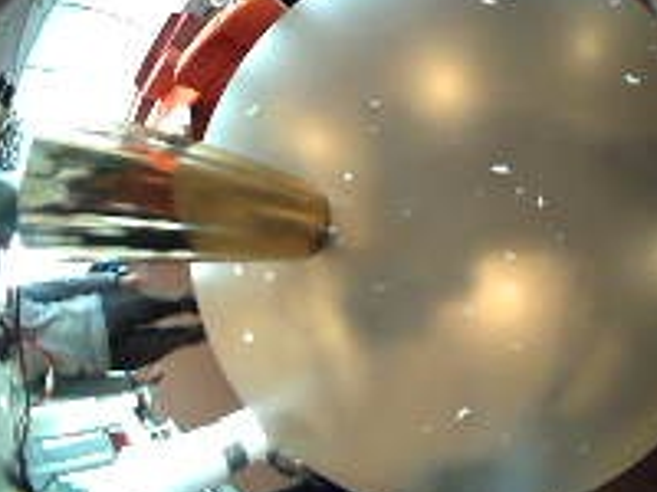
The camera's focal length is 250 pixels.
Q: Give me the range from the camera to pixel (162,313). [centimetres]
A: 104 cm
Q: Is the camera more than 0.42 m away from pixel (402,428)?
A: no
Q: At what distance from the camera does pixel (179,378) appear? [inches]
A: 92 in
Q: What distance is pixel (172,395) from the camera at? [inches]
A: 97 in
